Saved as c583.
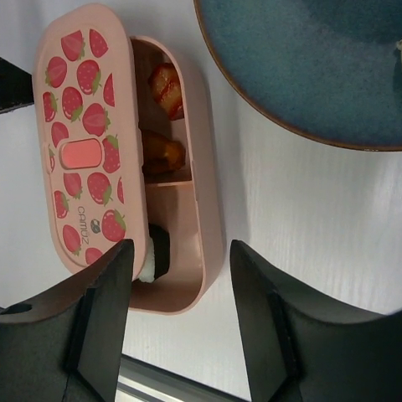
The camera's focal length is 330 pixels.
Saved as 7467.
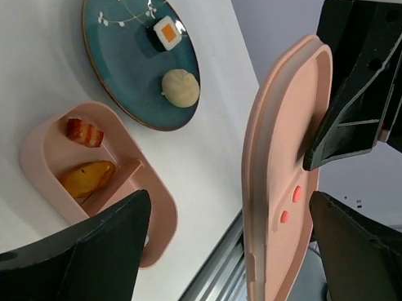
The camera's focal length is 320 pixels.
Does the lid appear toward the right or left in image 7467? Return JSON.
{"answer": "right"}
